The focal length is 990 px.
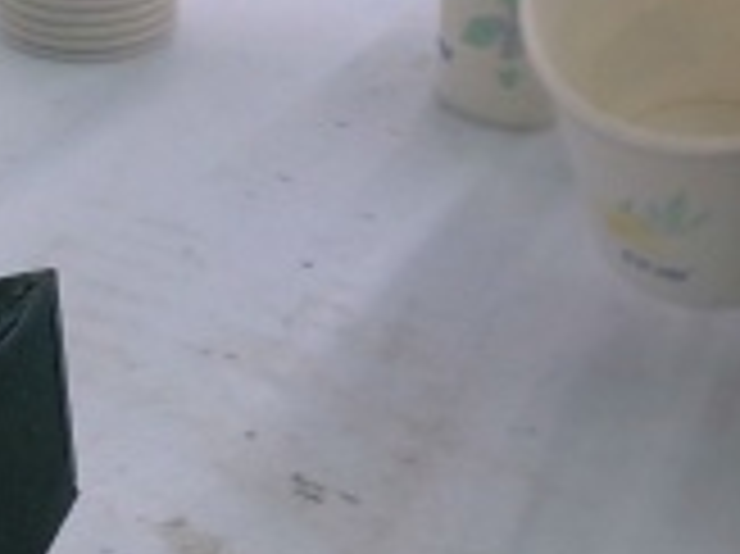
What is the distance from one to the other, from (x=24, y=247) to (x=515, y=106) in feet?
0.584

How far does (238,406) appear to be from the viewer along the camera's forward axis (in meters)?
0.242

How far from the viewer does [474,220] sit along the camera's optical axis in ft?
1.044

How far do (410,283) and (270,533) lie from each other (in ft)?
0.324

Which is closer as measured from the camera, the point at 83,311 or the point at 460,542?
the point at 460,542

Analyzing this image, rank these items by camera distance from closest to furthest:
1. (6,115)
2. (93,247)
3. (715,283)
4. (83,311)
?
(715,283)
(83,311)
(93,247)
(6,115)

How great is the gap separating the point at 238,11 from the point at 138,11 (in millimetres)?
63

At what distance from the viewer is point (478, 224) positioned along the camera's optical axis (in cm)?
31.7

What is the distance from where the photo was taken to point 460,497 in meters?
0.229

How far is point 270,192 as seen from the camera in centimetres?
31.6

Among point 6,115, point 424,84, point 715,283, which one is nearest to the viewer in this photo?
point 715,283

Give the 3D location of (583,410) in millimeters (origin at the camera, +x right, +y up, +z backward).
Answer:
(55, -35, -256)

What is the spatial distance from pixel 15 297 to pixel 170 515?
0.131 m

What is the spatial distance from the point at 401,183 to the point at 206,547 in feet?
0.517

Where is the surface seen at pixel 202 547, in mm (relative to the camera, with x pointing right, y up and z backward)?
(-36, -58, -209)

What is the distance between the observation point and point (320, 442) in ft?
0.775

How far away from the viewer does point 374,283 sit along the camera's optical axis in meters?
0.287

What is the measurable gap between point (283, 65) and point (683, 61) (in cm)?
19.5

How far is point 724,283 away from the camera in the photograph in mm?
214

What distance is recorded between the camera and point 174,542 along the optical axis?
208mm

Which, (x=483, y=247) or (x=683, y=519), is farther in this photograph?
(x=483, y=247)

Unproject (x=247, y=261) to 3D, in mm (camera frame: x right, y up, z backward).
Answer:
(-36, 5, -288)
